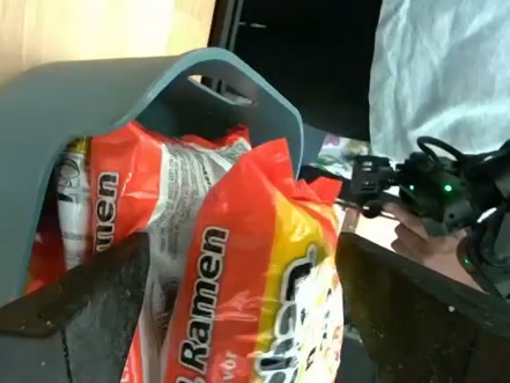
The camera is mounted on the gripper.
Is it the orange-red packet at (260, 281) or the bin at (65, 120) that's closer to the gripper fingers?
My pick is the orange-red packet.
